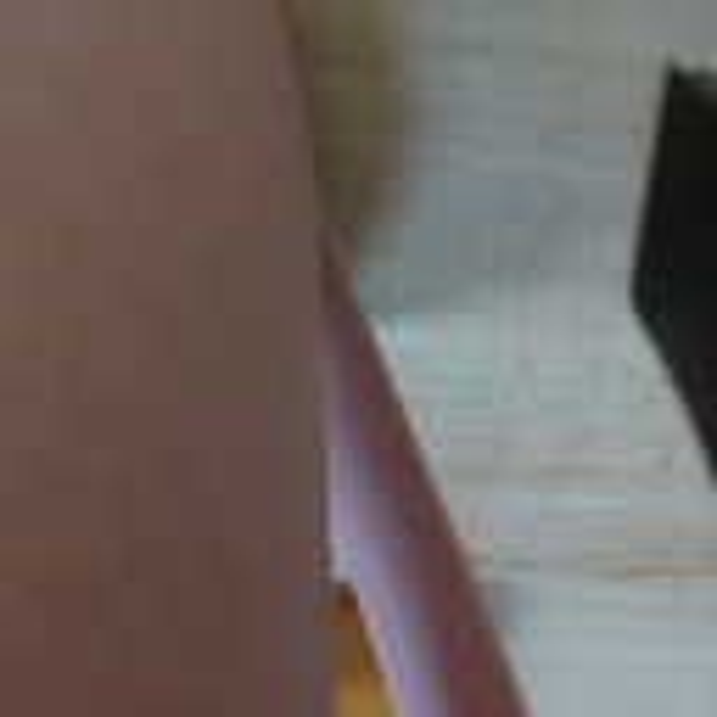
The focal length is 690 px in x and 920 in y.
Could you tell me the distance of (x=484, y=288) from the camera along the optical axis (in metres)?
0.132

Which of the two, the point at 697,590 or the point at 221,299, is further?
the point at 697,590

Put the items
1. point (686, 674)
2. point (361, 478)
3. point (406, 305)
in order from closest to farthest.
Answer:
point (361, 478) < point (406, 305) < point (686, 674)

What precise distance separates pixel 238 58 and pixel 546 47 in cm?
5.8

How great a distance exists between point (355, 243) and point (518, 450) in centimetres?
5.3

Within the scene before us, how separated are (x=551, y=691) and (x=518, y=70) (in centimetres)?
13.4

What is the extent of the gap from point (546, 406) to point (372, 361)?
61mm

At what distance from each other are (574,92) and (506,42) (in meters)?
0.014

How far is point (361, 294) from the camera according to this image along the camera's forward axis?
5.14 inches

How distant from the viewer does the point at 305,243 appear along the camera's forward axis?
8.8 cm

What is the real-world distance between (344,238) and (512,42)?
0.122 feet

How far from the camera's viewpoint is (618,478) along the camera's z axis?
157mm

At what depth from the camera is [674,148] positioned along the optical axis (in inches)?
4.72

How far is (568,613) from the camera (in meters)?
0.176

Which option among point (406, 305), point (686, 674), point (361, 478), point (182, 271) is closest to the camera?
point (182, 271)

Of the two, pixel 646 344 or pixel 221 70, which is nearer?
pixel 221 70

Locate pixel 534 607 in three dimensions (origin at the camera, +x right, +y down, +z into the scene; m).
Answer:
(0.044, 0.047, 0.174)

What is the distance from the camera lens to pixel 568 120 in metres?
0.120

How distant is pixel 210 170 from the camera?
0.070m

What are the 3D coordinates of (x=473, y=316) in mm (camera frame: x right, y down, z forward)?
(22, -6, 135)

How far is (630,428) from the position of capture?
15.1cm

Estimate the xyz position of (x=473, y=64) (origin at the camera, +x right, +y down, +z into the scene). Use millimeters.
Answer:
(19, -36, 114)

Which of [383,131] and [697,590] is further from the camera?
[697,590]
